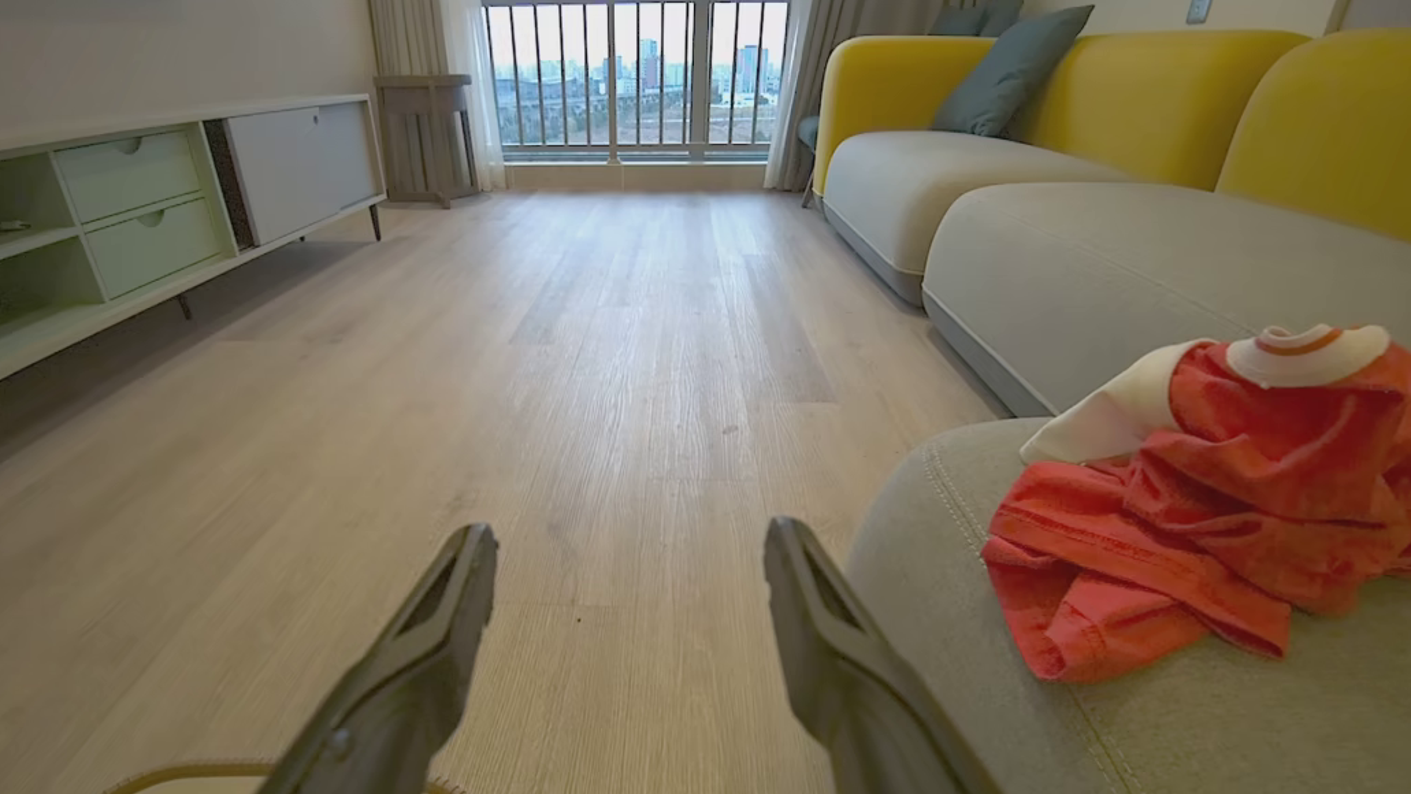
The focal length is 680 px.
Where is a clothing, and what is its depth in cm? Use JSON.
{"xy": [1291, 475], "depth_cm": 26.7}
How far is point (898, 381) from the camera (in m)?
1.438
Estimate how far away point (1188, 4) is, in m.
2.040
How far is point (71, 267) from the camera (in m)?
1.345
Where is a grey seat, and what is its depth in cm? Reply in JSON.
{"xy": [1243, 790], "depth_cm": 23.5}
